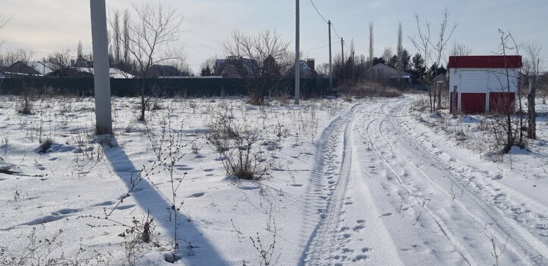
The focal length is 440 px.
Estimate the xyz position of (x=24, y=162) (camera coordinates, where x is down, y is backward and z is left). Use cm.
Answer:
(55, -852, 454)

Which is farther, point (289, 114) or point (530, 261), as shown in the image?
point (289, 114)

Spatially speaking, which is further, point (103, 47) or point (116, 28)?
point (116, 28)

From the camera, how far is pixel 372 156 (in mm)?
9926

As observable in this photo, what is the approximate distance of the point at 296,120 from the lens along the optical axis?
56.1ft

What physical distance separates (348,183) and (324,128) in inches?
309

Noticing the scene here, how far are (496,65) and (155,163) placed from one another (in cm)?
1691

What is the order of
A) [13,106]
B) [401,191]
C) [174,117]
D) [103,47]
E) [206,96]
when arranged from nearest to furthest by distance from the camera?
[401,191] < [103,47] < [174,117] < [13,106] < [206,96]

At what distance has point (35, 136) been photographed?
37.0 ft

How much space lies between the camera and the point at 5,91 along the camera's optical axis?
121 ft

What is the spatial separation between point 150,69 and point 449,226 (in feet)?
51.9

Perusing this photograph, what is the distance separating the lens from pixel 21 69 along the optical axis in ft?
104

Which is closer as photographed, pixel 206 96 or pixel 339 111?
pixel 339 111

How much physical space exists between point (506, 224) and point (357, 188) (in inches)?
95.2

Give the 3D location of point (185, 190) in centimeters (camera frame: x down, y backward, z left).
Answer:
(86, -662, 129)

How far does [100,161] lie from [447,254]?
6.76m

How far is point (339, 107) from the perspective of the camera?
26.7 m

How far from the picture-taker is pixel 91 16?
429 inches

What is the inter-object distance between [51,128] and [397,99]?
112 feet

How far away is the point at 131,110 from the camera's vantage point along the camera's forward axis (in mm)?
20432

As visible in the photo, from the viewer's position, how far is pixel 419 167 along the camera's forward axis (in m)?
8.55

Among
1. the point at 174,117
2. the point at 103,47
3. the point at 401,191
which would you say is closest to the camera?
the point at 401,191

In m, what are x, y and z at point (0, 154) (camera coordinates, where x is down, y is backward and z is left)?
(0.44, -9.11, 5.30)
